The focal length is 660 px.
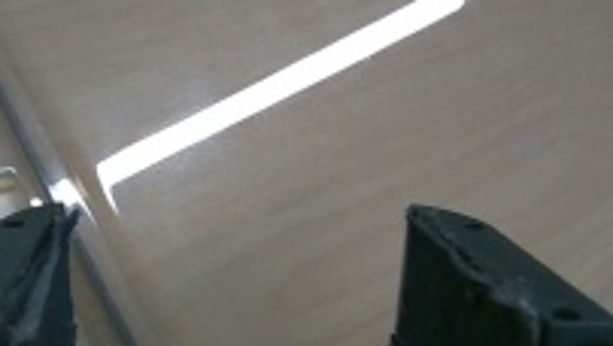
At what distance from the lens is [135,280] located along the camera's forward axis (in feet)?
0.324

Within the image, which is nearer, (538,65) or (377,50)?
(377,50)

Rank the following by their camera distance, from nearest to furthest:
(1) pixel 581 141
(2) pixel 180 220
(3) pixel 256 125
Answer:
(2) pixel 180 220, (3) pixel 256 125, (1) pixel 581 141

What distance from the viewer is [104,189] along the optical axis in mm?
105

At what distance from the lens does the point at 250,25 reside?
0.483 feet

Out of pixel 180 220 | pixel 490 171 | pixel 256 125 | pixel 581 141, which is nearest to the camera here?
pixel 180 220

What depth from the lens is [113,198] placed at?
0.104 meters

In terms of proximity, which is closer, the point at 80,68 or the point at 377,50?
the point at 80,68

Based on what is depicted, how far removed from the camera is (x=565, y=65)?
20.0 cm

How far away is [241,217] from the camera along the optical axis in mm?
117

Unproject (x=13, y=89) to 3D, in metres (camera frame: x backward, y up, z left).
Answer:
(-0.104, 0.014, 0.049)

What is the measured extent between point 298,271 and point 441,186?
0.162ft

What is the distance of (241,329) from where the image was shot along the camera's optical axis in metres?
0.105

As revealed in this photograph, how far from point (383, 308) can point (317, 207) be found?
22 millimetres

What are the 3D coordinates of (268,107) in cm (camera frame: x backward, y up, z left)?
(-13.6, 1.3, 0.8)

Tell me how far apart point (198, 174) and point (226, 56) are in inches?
1.26

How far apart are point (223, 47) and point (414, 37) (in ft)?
0.189

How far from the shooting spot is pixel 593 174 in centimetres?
18.5

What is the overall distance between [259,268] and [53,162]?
1.54 inches

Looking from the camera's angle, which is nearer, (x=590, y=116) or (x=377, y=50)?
(x=377, y=50)

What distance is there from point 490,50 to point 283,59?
6.7 cm

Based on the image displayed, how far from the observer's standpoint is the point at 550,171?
0.583 feet

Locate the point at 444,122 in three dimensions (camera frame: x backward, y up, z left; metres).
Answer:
(-0.167, 0.012, -0.032)
